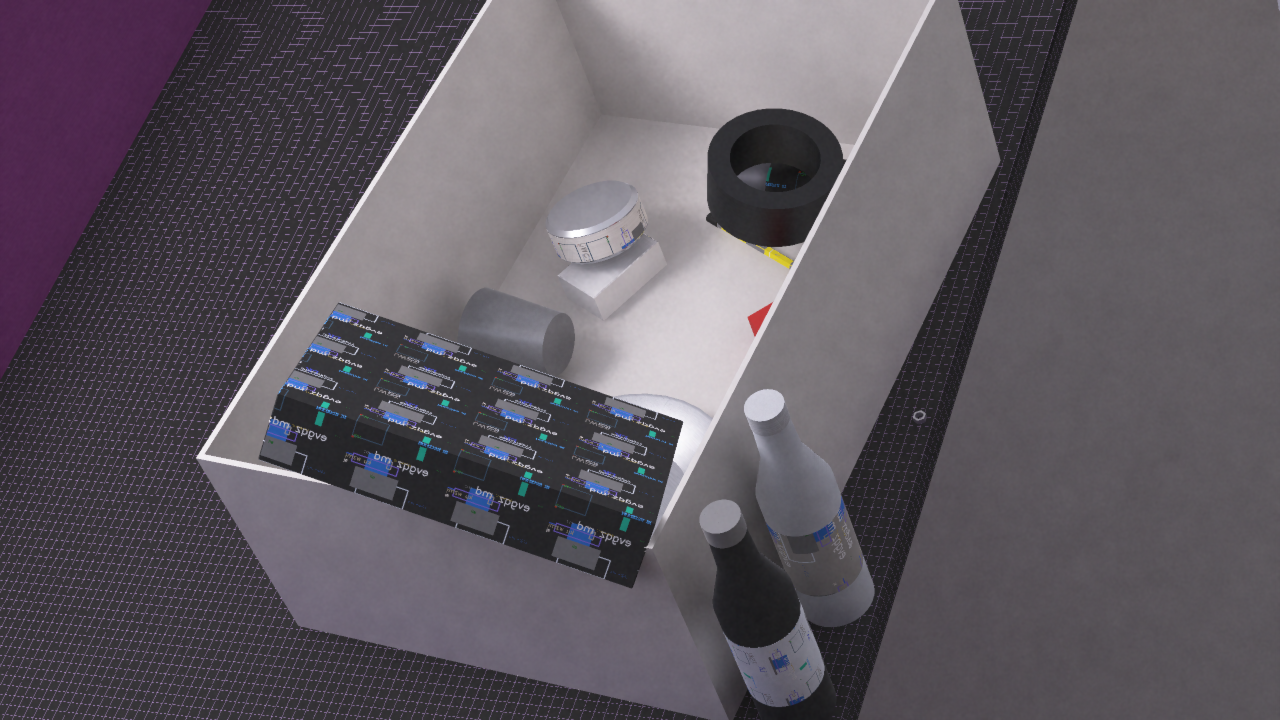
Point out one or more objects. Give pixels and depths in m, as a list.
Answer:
- cup (517, 331): 2.443 m
- can (596, 222): 2.485 m

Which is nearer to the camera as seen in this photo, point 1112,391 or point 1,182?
point 1,182

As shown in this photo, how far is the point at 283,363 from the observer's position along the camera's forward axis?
230.5 cm

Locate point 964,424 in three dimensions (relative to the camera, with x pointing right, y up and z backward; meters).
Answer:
(0.381, -0.076, -3.416)

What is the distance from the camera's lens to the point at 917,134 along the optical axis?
2349 millimetres

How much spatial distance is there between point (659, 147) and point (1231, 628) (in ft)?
3.014

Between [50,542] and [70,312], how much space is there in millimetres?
282

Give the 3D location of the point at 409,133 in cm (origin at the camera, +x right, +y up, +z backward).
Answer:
(-19.2, 18.8, -241.7)

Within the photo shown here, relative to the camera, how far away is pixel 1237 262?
136.40 inches

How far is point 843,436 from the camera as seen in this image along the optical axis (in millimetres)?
2306

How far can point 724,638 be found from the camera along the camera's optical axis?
2.168m

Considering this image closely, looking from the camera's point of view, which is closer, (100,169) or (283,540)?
(283,540)

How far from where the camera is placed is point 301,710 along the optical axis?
91.56 inches

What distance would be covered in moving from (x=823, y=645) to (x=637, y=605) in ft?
0.600

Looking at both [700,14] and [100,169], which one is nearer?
[700,14]

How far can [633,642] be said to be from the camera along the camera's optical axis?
2.163m

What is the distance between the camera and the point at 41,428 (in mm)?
2630

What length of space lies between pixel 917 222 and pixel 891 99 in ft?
0.416
